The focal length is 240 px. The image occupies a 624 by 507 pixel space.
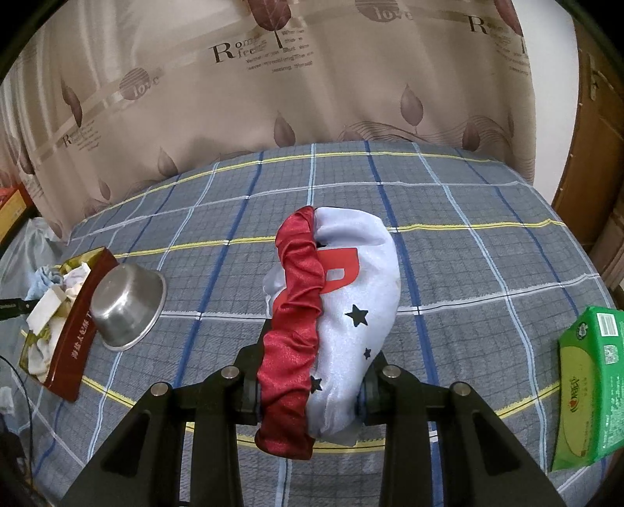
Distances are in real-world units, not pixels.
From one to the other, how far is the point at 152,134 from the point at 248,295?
466 mm

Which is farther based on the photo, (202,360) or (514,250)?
(514,250)

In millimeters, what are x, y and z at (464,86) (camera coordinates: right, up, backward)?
(313, 362, -308)

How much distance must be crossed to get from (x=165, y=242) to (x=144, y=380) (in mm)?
217

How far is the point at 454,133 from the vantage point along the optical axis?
0.397m

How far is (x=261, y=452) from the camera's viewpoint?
0.128m

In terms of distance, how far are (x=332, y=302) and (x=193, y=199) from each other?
1.325 feet

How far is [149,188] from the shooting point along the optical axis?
485mm

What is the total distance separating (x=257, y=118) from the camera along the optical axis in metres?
0.403

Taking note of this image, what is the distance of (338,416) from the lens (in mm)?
73

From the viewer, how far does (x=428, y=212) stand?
280 millimetres

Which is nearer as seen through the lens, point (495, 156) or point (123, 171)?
point (495, 156)

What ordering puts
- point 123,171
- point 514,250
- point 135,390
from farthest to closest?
point 123,171 > point 514,250 > point 135,390

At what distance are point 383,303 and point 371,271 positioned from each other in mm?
15

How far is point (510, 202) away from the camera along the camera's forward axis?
27.1cm

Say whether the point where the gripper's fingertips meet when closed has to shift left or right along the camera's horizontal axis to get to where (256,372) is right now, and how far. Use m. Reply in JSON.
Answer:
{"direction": "left", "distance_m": 0.020}

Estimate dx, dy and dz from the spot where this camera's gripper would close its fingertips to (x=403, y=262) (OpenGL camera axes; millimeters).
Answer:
(92, 39, -101)

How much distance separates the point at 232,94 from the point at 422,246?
0.428 metres

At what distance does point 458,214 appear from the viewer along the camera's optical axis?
27.0 centimetres

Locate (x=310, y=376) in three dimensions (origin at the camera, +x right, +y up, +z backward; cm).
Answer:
(0.0, -4.0, -7.9)

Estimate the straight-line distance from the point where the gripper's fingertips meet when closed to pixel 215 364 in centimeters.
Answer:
10.8

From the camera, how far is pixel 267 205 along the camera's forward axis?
0.336 m

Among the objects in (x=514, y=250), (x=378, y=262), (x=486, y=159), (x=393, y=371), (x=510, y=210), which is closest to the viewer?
(x=393, y=371)

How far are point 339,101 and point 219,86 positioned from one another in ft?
0.772

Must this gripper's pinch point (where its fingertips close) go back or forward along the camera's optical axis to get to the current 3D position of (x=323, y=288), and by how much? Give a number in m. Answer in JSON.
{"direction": "back", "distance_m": 0.035}

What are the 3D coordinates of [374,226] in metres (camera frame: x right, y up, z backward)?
(0.031, 0.019, -0.114)

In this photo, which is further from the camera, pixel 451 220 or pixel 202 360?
pixel 451 220
